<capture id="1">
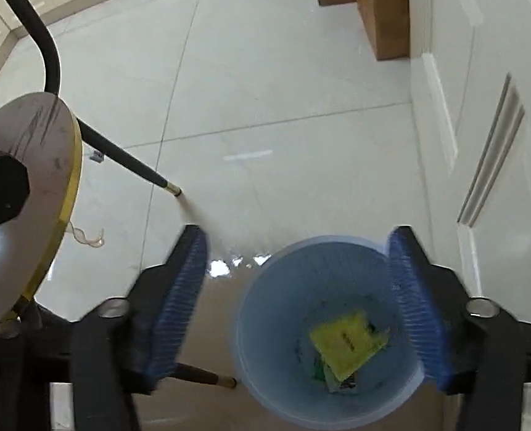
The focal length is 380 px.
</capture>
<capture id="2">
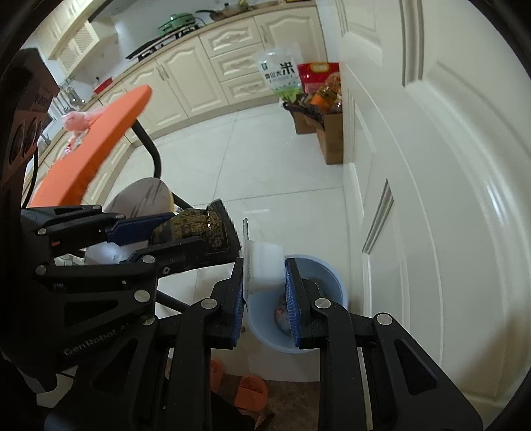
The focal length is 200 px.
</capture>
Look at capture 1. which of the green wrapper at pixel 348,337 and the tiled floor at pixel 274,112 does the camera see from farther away The tiled floor is the more distant one.
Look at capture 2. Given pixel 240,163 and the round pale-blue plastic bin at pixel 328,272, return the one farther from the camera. Probably pixel 240,163.
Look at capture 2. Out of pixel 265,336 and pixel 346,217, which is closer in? It looks like pixel 265,336 is nearer.
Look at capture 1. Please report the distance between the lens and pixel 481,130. Around 0.302 meters.
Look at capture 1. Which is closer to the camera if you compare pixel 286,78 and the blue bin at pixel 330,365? The blue bin at pixel 330,365 is in front.
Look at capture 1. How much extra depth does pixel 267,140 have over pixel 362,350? Roughly 0.305 meters.
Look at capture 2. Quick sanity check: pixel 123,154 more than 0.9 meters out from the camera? Yep
